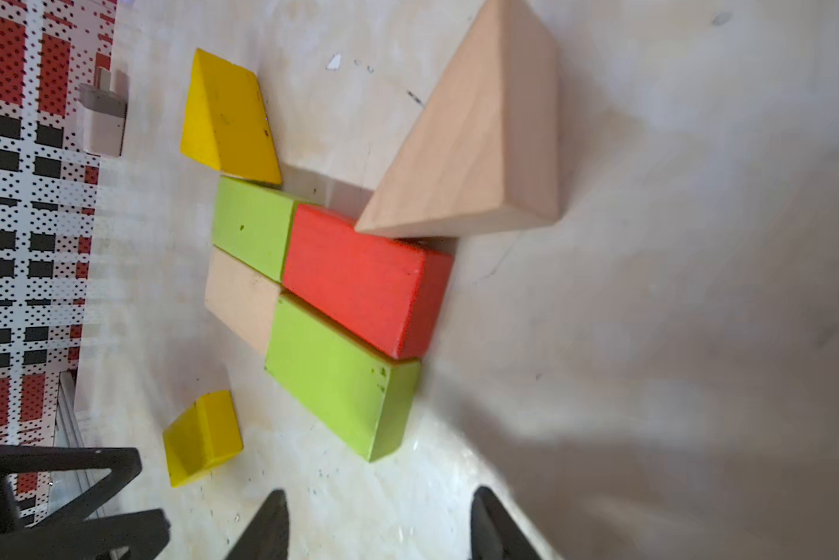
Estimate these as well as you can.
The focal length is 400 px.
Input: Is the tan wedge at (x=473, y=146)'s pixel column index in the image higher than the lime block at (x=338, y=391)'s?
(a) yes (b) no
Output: (a) yes
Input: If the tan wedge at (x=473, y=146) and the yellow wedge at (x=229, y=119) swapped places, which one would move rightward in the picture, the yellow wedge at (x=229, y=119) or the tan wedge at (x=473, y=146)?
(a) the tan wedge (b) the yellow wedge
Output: (b) the yellow wedge
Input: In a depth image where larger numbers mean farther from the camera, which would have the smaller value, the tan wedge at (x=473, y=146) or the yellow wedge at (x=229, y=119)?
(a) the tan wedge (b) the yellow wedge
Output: (a) the tan wedge
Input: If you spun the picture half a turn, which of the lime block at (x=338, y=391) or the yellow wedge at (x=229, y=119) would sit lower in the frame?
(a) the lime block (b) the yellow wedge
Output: (b) the yellow wedge
